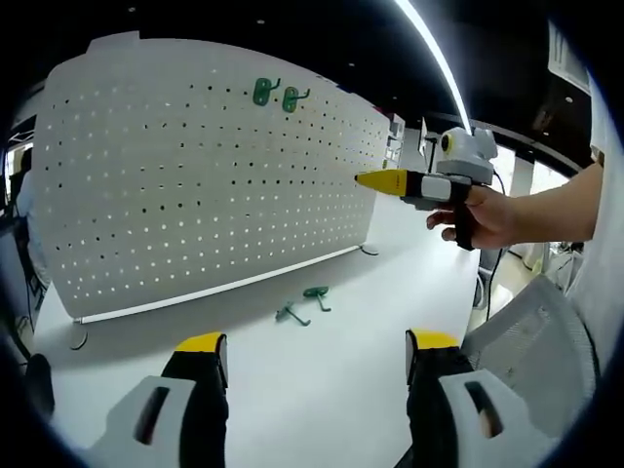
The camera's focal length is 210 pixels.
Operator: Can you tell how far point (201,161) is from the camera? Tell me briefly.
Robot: The camera sees point (201,161) at a depth of 223 mm.
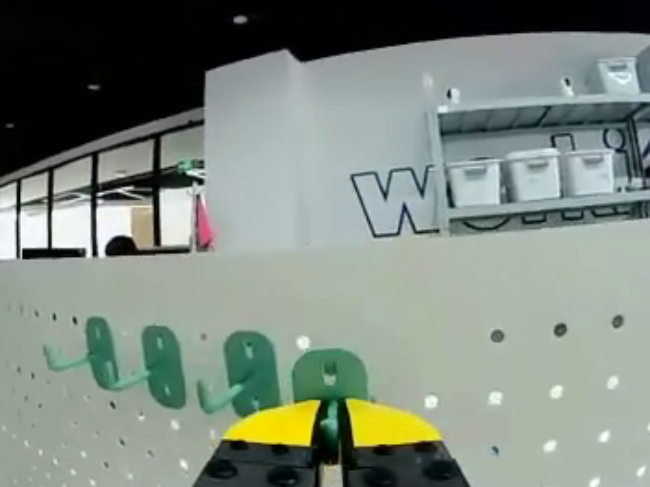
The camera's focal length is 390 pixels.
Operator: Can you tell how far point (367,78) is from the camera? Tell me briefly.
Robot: The camera sees point (367,78) at a depth of 2660 mm.
